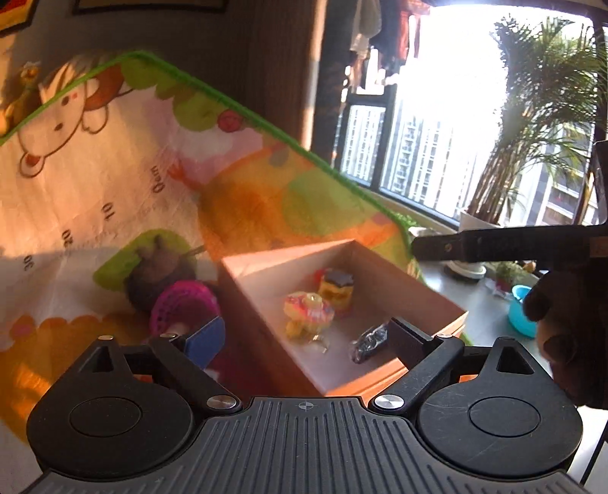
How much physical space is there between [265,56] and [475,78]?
1895mm

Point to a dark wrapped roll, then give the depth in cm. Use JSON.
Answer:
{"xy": [369, 342], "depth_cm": 27.9}

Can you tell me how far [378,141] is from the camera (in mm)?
2673

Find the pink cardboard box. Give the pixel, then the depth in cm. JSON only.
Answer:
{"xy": [426, 296], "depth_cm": 29.8}

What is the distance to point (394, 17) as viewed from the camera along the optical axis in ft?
4.461

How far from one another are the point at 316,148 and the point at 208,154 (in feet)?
2.484

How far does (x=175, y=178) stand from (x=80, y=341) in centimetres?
28.7

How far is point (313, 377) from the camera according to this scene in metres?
0.166

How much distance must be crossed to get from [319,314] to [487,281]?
1.806 m

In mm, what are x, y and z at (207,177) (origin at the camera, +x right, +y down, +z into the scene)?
(-149, -112, 413)

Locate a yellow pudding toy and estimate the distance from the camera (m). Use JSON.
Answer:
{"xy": [336, 291], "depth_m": 0.326}

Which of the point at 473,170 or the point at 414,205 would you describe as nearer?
the point at 473,170

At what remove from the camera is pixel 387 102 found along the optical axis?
2.443 meters

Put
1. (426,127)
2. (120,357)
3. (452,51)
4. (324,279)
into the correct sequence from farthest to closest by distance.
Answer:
(426,127)
(452,51)
(324,279)
(120,357)

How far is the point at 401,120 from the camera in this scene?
244.8 cm

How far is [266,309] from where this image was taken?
326 mm

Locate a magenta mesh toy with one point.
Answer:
(182, 308)

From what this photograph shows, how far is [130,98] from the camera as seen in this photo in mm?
361

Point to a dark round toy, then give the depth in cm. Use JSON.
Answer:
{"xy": [158, 272], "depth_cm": 25.9}

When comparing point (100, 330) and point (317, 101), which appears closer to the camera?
point (100, 330)

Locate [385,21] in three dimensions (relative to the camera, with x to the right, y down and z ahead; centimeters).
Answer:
(53.9, -151.4, 136.5)

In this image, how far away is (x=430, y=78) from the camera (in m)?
2.028
